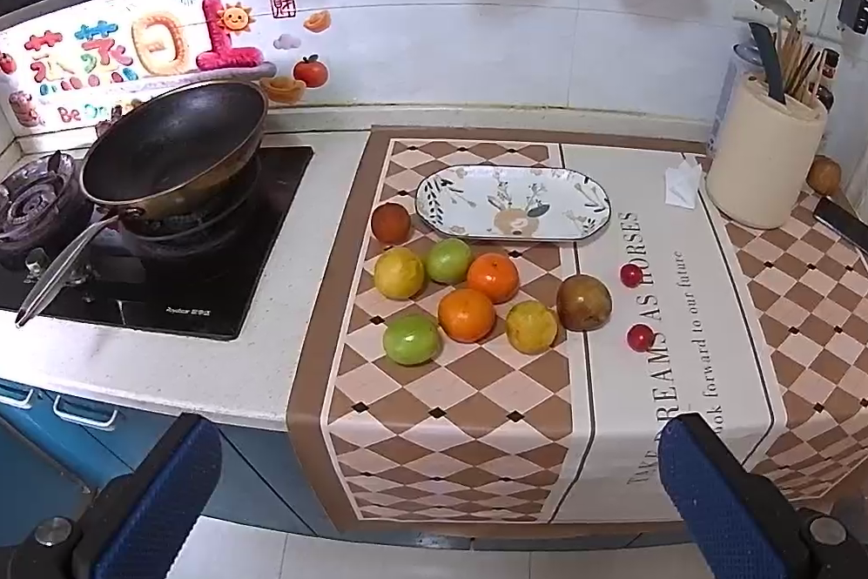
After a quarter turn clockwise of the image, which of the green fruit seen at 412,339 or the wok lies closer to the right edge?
the wok
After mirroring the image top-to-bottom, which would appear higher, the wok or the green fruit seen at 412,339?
the green fruit
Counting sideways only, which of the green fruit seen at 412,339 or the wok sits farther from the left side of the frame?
the green fruit
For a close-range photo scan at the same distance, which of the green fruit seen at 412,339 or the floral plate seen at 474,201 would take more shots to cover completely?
the floral plate
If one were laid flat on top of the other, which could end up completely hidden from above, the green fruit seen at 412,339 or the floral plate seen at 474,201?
the green fruit
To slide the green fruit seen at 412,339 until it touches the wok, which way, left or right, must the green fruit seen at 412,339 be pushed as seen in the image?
left
